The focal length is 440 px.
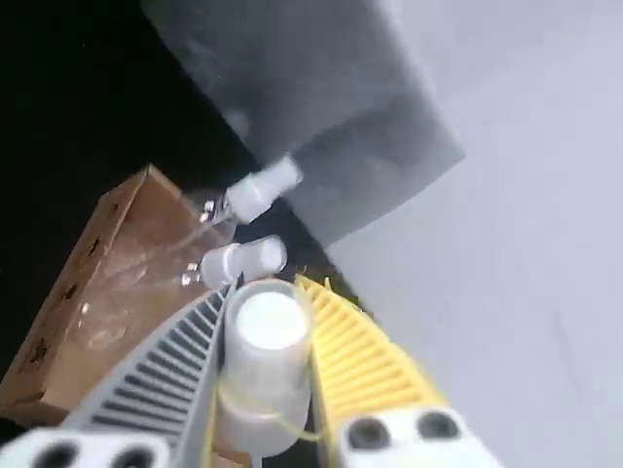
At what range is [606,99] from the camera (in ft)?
2.000

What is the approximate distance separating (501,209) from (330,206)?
290 millimetres

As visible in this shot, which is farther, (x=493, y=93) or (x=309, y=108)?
(x=493, y=93)

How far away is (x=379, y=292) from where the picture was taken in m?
0.757

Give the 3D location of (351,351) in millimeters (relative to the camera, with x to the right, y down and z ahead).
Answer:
(12, 27, 101)

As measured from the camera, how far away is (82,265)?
26.2cm

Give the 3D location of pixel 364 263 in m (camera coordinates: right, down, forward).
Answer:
(0.111, 0.056, 0.767)

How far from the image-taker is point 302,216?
0.572m

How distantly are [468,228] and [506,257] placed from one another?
0.227ft

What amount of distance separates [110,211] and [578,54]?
2.148ft

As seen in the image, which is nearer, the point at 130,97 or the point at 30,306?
the point at 30,306

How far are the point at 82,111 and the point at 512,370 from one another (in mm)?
649

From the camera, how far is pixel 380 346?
0.100m

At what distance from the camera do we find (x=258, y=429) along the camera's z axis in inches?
4.52

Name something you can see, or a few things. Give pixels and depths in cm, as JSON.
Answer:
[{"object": "cardboard box", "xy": [59, 331], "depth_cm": 22.4}]

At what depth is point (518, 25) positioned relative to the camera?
65.1 centimetres

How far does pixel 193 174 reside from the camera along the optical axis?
42.6cm

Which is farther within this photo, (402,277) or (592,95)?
(402,277)
